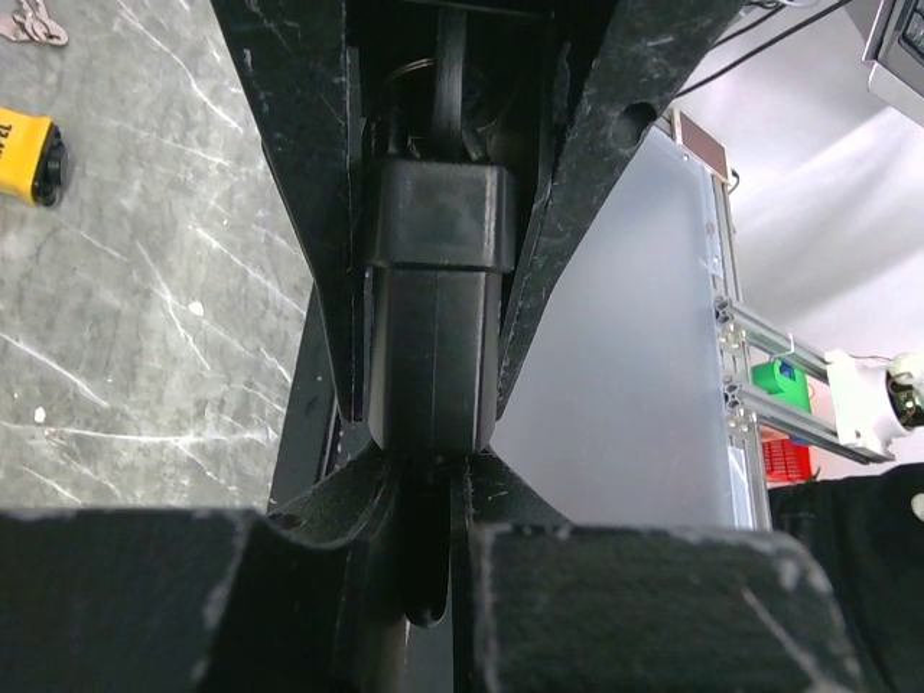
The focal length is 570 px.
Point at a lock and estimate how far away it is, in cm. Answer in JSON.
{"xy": [33, 152], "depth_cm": 31.3}
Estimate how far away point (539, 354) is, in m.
0.540
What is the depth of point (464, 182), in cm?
8.7
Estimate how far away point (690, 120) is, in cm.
87.6
